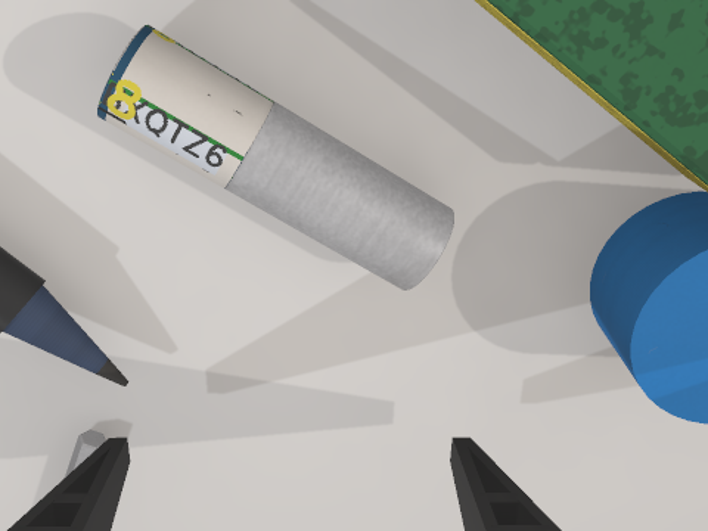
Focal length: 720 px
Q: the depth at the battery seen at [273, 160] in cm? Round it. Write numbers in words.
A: twelve centimetres
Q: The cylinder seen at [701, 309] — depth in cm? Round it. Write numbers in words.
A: thirteen centimetres
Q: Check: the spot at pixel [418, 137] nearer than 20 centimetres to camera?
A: yes
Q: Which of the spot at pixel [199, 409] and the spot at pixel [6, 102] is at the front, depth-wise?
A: the spot at pixel [6, 102]
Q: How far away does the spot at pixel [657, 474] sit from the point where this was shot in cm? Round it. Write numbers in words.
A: eighteen centimetres
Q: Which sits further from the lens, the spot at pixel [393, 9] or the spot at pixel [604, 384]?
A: the spot at pixel [604, 384]
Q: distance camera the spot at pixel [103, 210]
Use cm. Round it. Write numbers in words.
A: fourteen centimetres
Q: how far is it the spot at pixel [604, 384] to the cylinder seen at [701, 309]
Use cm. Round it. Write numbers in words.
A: four centimetres
